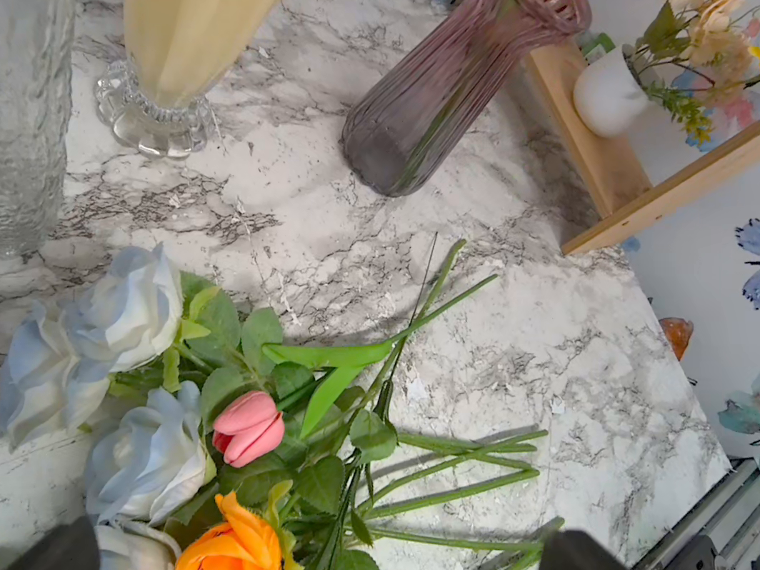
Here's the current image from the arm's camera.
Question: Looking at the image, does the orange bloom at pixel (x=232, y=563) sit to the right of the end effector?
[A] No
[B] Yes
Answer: A

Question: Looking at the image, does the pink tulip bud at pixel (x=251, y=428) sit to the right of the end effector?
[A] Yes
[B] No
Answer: B

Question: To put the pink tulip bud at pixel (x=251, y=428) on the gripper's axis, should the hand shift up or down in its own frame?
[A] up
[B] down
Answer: B

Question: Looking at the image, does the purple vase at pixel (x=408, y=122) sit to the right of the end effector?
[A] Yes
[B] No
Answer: A

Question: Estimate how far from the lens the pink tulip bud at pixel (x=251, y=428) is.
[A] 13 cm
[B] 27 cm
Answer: B

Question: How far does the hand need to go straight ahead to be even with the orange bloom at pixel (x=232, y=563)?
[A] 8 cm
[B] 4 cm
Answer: A

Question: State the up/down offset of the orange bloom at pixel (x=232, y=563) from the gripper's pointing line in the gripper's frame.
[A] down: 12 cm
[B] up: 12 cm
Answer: A

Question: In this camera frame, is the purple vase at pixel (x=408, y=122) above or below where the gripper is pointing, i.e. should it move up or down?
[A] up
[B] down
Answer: A

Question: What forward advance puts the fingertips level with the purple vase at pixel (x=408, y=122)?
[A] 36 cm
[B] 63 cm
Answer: A

